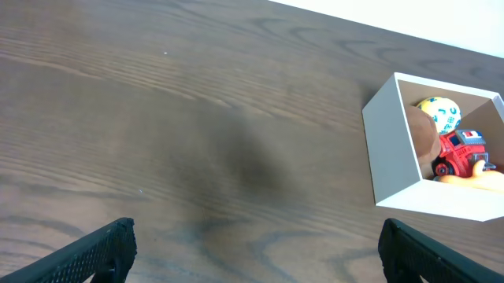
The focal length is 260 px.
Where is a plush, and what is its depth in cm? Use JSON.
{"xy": [422, 130], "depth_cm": 37.3}
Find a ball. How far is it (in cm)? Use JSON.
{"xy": [439, 107], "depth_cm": 39.7}
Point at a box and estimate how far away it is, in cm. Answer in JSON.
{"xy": [406, 192], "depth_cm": 34.0}
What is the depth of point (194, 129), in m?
0.41
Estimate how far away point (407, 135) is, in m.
0.34
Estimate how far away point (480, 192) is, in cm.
31.8
